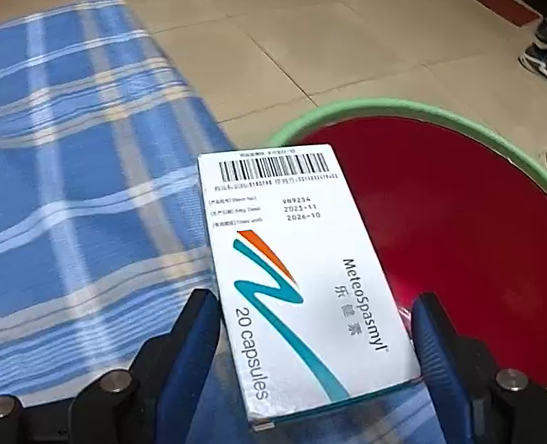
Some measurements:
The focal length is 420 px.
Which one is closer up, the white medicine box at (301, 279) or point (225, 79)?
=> white medicine box at (301, 279)
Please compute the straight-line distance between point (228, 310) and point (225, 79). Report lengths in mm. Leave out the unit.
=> 1130
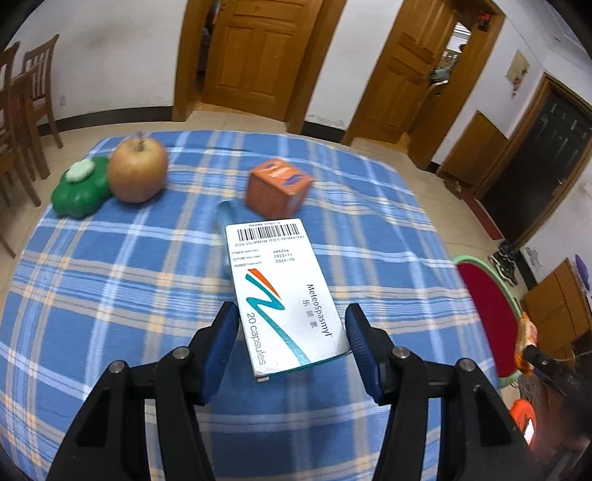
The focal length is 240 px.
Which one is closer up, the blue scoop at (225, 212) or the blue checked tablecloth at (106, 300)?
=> blue checked tablecloth
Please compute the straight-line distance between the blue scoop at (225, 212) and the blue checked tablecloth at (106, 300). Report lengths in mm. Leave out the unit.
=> 129
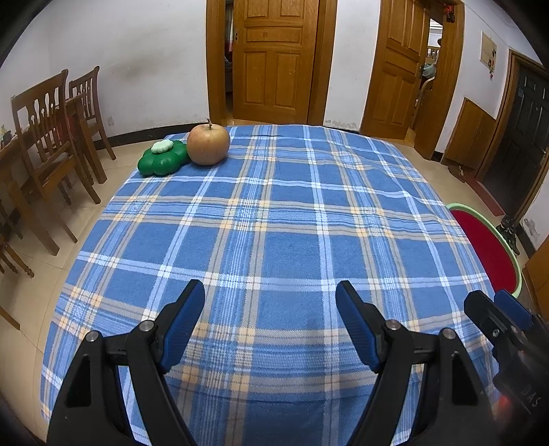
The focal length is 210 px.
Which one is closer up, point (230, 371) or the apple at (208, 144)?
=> point (230, 371)
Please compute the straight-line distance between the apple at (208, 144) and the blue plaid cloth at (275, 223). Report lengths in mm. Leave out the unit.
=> 154
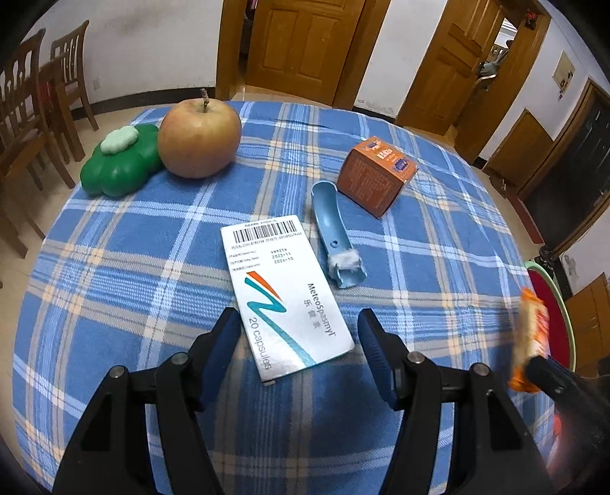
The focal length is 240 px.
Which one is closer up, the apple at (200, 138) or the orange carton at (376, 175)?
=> apple
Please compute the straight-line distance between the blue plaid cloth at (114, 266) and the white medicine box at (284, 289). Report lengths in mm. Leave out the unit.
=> 117
